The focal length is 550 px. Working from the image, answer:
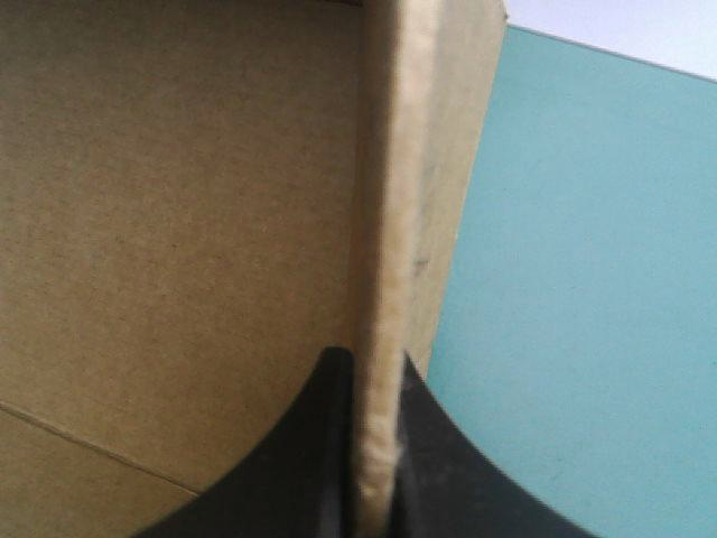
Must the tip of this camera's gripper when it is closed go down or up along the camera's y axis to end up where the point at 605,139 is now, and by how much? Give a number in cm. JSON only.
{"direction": "up", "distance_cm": 10.7}

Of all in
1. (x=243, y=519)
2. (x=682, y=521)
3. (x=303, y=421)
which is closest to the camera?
(x=243, y=519)

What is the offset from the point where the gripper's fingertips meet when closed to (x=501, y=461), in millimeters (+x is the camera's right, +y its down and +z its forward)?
(87, 102, 220)

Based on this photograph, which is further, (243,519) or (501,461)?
(501,461)

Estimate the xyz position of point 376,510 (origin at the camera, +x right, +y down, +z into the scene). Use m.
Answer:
(0.003, 0.041, 0.085)

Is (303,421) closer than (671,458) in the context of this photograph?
Yes

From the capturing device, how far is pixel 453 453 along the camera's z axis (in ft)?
0.26

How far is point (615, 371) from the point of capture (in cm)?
35.3

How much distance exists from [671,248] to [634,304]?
0.05 meters

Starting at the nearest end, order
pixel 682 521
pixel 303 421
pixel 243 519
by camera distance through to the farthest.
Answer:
pixel 243 519
pixel 303 421
pixel 682 521

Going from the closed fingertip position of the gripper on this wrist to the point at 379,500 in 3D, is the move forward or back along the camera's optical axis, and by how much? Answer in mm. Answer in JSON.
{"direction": "back", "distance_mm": 37}

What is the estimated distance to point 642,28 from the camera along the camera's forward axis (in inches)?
16.88

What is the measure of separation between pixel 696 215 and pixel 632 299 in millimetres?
77

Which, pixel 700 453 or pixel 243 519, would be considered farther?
pixel 700 453

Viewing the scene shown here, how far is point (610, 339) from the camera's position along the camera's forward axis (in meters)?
0.36

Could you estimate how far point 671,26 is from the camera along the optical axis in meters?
0.43

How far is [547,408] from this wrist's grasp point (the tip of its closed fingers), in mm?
266

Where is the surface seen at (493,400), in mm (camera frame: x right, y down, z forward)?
(87, 101, 355)

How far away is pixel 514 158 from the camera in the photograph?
1.341ft

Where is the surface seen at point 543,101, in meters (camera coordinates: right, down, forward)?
(0.141, -0.107, 0.421)

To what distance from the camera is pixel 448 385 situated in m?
0.36

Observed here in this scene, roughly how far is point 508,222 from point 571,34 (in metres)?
0.16

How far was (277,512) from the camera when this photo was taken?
0.06 metres

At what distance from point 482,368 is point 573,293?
80mm

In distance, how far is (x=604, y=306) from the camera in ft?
1.20

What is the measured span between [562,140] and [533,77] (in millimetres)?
57

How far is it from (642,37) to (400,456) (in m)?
0.45
